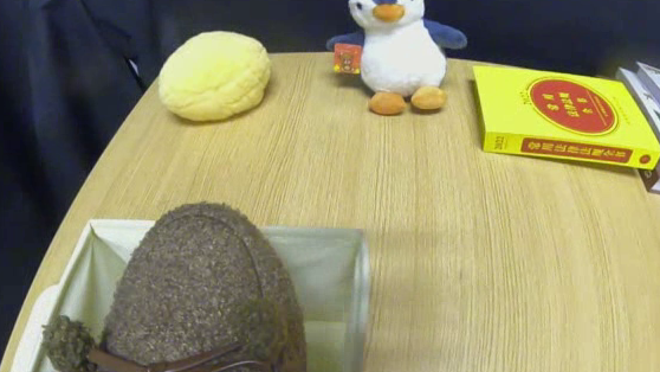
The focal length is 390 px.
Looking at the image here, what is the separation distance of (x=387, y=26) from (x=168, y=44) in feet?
2.079

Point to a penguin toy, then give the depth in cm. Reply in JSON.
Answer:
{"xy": [396, 42], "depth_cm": 49.3}

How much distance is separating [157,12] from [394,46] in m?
0.625

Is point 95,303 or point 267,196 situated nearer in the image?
point 95,303

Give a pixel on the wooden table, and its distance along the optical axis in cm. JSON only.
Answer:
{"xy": [551, 314], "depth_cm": 33.0}

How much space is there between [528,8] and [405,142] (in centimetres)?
43.2

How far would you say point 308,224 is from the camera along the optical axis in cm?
42.4

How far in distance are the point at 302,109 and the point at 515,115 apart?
0.302 meters

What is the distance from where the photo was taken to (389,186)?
45.4 centimetres

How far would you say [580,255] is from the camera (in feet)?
1.218

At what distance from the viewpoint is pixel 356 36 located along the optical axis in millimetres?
526

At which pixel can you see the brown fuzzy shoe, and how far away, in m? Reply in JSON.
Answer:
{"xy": [199, 327], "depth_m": 0.117}

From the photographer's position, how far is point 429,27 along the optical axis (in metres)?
0.492

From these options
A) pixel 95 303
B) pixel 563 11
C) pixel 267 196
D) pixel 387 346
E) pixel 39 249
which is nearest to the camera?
pixel 95 303

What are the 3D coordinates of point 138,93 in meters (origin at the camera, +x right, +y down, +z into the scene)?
(-0.519, -0.315, 0.966)

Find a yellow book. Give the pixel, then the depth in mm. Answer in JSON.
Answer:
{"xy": [562, 116], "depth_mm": 458}

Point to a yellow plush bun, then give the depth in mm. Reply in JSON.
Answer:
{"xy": [214, 76], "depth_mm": 494}

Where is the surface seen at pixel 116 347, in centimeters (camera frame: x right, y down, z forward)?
(-7.4, 6.3, 10.9)

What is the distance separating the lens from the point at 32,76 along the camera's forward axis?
0.695 meters

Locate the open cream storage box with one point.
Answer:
(340, 290)

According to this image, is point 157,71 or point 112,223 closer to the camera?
point 112,223

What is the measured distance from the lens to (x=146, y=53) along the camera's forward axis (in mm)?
881

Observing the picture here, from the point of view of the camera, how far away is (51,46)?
693 millimetres
